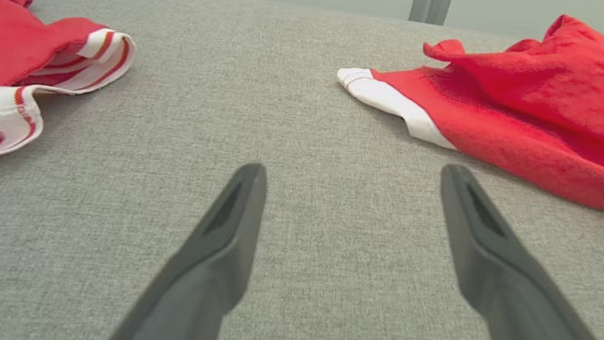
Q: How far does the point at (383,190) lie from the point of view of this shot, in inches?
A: roughly 8.7 in
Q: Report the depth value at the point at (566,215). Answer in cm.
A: roughly 21.9 cm
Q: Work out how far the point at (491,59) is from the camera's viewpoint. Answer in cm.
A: roughly 24.7 cm
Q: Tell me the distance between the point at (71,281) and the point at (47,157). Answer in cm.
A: roughly 7.1 cm
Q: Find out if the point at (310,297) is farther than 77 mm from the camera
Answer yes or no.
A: yes
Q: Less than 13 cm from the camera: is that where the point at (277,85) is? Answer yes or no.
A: no
